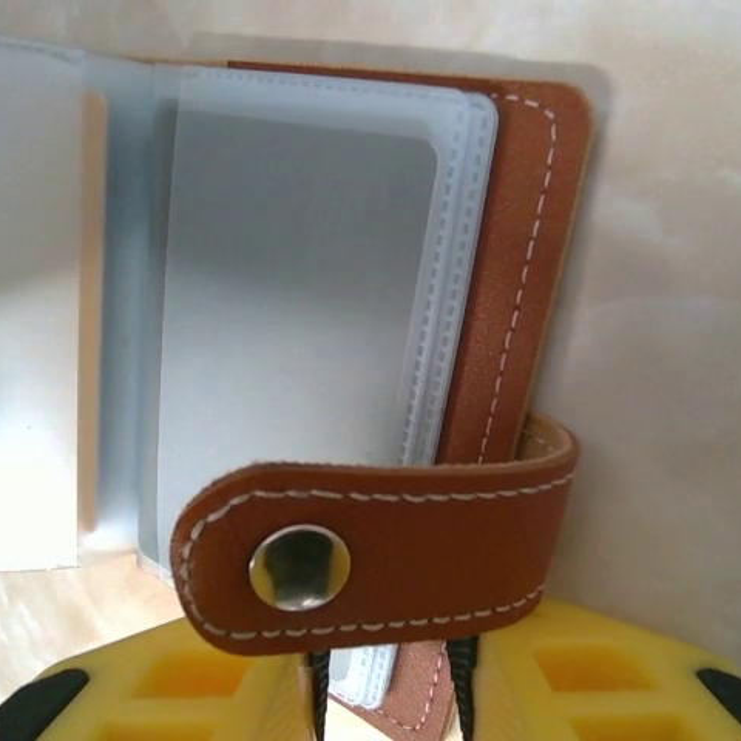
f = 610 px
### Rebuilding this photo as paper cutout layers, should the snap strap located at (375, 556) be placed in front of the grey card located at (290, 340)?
yes

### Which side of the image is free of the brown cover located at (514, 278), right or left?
left

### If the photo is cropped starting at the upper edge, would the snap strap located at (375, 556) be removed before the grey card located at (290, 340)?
no

